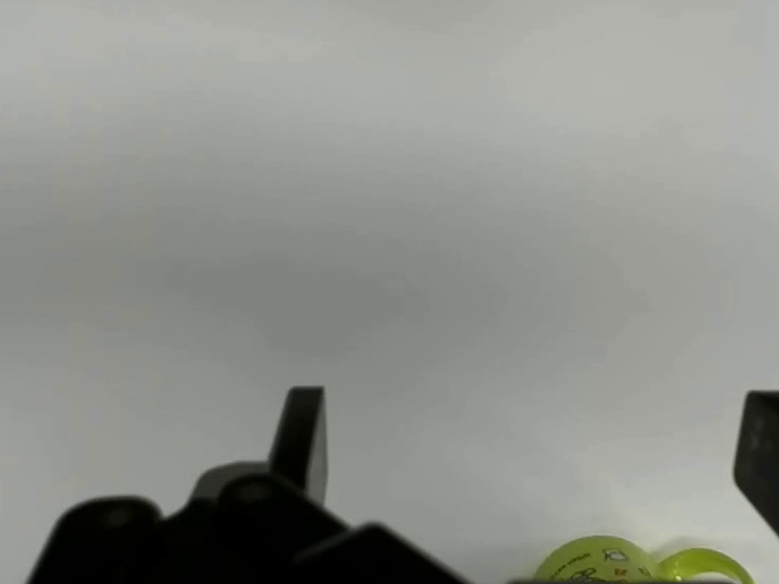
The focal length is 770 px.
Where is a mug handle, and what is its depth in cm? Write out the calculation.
Position in the image: (698, 561)
Endpoints: (663, 560), (748, 573)
Span in pixels = √((748 - 663)² + (573 - 560)²) = 86 px
True span ≈ 4.6 cm
Distance from the camera = focal length × true span / span in pixels = 770 × 4.6 / 86 = 41.2 cm
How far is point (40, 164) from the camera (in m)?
0.397
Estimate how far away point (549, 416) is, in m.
0.436
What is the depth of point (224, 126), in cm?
39.6
